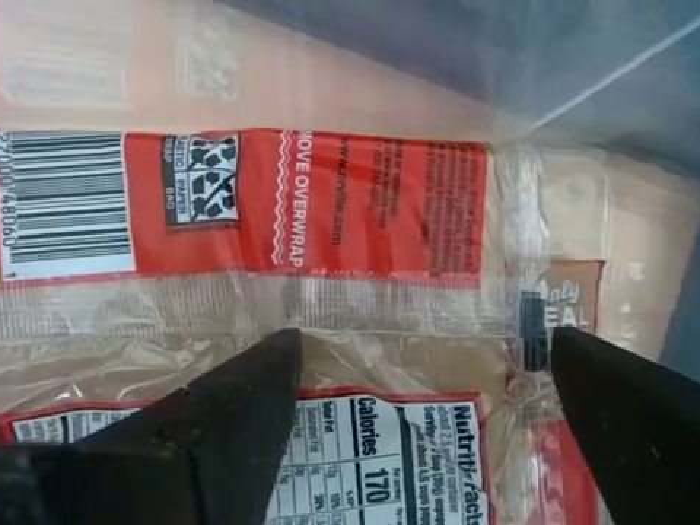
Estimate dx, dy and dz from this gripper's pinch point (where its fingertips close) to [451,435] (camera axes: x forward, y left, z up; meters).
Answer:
(0.015, -0.010, -0.026)

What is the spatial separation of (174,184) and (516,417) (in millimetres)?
109

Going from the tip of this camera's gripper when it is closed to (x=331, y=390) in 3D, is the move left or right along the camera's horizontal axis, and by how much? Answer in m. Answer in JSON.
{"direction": "left", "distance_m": 0.022}

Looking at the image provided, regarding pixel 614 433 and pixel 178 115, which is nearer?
pixel 614 433

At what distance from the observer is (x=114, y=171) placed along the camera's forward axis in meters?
0.118

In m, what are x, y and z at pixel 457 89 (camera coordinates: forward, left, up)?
(0.132, -0.030, 0.049)

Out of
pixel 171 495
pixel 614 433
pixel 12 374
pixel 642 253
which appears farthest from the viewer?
pixel 642 253

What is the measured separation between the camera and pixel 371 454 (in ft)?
0.396

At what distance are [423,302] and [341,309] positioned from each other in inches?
0.86

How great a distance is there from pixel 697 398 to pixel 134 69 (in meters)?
0.139

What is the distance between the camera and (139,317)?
11.7 cm

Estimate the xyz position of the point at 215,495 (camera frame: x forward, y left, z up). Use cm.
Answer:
(6.6, 1.9, -3.2)

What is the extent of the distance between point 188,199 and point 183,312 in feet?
0.092

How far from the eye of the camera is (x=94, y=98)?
0.398ft

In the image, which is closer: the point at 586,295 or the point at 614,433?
the point at 614,433

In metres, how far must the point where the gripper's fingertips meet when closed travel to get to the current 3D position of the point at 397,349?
0.017

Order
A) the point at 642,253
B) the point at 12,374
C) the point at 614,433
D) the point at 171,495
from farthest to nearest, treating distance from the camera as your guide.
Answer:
the point at 642,253 → the point at 12,374 → the point at 614,433 → the point at 171,495

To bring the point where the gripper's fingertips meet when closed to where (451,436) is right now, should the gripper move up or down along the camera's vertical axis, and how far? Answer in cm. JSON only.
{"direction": "down", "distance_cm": 2.7}

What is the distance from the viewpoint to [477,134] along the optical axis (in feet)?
0.432

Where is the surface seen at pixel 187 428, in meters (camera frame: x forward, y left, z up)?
(0.062, 0.021, -0.022)

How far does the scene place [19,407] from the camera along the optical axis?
111 millimetres

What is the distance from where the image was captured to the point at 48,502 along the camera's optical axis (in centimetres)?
3.8

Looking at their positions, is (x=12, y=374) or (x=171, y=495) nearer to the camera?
(x=171, y=495)

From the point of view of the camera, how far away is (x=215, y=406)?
0.068 m

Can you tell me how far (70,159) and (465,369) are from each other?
11.3cm

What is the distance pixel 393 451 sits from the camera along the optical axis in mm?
121
